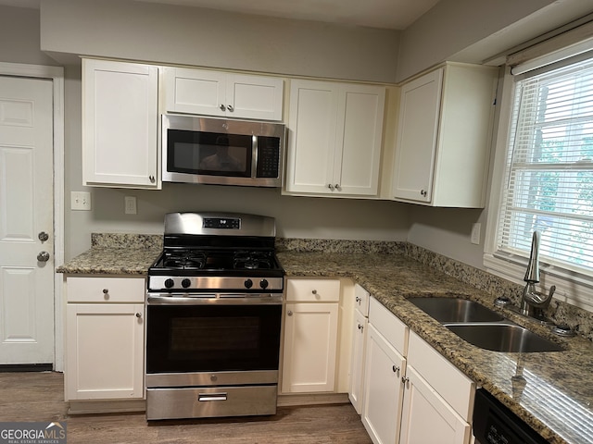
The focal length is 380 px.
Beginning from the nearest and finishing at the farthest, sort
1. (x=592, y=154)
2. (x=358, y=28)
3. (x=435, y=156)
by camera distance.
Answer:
(x=592, y=154)
(x=435, y=156)
(x=358, y=28)

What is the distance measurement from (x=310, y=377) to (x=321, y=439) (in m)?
0.34

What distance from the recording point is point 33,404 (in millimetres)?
2287

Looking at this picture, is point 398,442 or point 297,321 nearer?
point 398,442

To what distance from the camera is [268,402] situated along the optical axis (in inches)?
89.7

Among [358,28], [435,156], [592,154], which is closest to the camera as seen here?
[592,154]

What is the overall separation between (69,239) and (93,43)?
4.19 feet

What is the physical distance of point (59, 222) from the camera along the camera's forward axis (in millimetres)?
2584

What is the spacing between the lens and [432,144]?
2078mm

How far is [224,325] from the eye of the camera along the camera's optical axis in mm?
2156

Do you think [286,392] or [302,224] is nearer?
[286,392]

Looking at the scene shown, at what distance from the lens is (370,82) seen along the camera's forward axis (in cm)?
249

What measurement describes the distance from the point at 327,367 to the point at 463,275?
996mm

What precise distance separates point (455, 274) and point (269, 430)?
143 centimetres

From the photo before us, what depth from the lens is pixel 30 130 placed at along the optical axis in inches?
98.3

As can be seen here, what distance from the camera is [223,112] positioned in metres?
2.33

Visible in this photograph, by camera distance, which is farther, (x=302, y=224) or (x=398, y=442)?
(x=302, y=224)

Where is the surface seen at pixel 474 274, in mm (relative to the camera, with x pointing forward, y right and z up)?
(2123, 996, -292)

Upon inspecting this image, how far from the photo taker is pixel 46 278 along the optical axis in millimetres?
2617

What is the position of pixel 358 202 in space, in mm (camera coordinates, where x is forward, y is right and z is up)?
(2881, 467, 151)

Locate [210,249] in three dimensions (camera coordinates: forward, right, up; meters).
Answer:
(2.54, -0.57, -0.18)

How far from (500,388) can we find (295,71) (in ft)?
6.63

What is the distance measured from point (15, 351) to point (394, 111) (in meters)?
3.08
